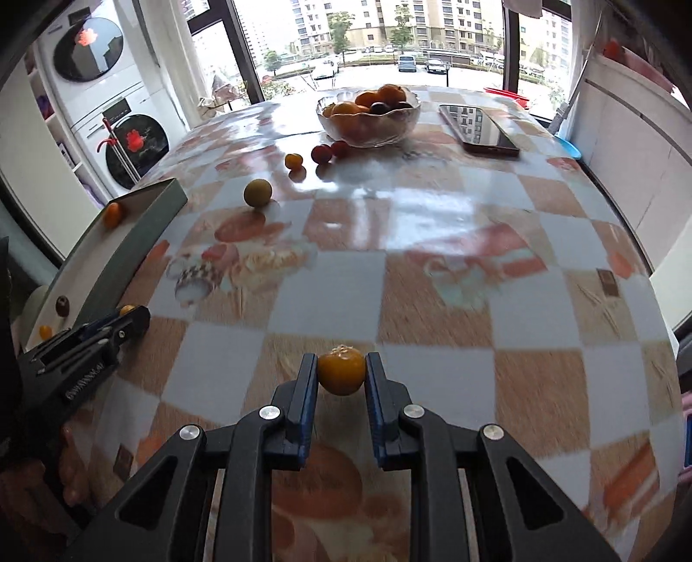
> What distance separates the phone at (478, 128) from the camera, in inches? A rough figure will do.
Approx. 10 inches.
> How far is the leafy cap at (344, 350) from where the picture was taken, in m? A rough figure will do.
Approx. 0.12 meters.
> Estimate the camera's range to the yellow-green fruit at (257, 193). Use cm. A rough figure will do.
Approx. 22 centimeters.
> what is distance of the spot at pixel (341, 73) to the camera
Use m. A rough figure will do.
Approx. 2.28 meters.
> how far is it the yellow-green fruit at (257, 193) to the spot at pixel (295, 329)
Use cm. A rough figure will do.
Approx. 14 centimeters.
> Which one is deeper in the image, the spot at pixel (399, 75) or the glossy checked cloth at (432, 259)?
The spot at pixel (399, 75).
